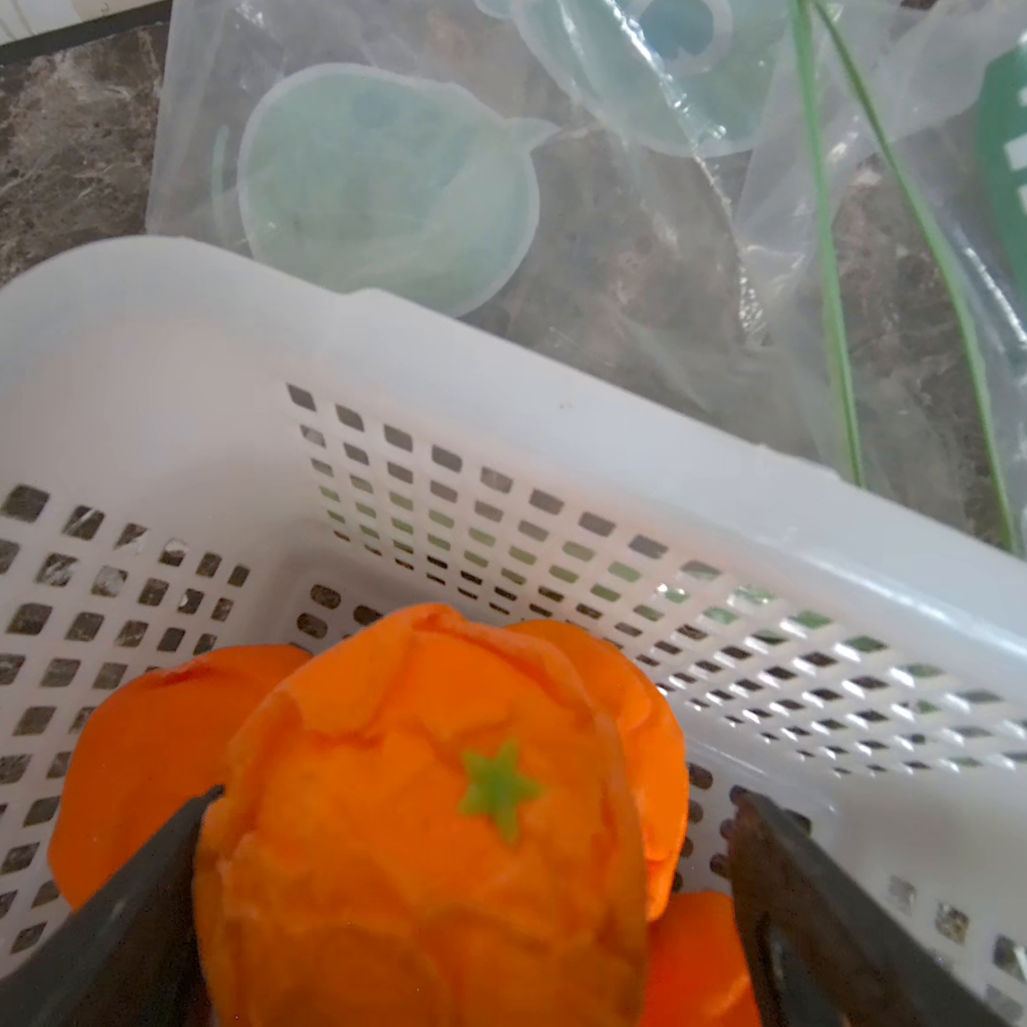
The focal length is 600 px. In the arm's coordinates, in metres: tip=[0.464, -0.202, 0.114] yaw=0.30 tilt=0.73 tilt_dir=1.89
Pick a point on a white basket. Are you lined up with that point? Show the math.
White basket: at (194, 452)
Going straight down, the gripper lands at: (480, 744)
Error right in the image ≈ -0.062 m
Error up in the image ≈ 0.065 m
Image right, in the arm's axes = (cos(yaw), sin(yaw)) = (cos(0.30), sin(0.30)) = (0.955, 0.296)
Image up, in the arm's axes = (-sin(yaw), cos(yaw)) = (-0.296, 0.955)
Move = error right × image right + error up × image up = -0.062 × (0.955, 0.296) + 0.065 × (-0.296, 0.955) = (-0.078, 0.044) m
Target = tip + move = (0.464, -0.202) + (-0.078, 0.044) = (0.386, -0.158) m
Distance to move = √((-0.078)² + 0.044²) = 0.090 m
Lined up (within 0.02 m)? 0.090 ≥ 0.02, so no
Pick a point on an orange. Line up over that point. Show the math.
Orange: at (153, 742)
Going straight down, the gripper lands at: (480, 744)
Error right in the image ≈ -0.069 m
Error up in the image ≈ 0.009 m
Image right, in the arm's axes = (cos(yaw), sin(yaw)) = (cos(0.30), sin(0.30)) = (0.955, 0.296)
Image up, in the arm's axes = (-sin(yaw), cos(yaw)) = (-0.296, 0.955)
Move = error right × image right + error up × image up = -0.069 × (0.955, 0.296) + 0.009 × (-0.296, 0.955) = (-0.069, -0.012) m
Target = tip + move = (0.464, -0.202) + (-0.069, -0.012) = (0.395, -0.214) m
Distance to move = √((-0.069)² + (-0.012)²) = 0.070 m
Lined up already (within 0.02 m)? 0.070 ≥ 0.02, so no
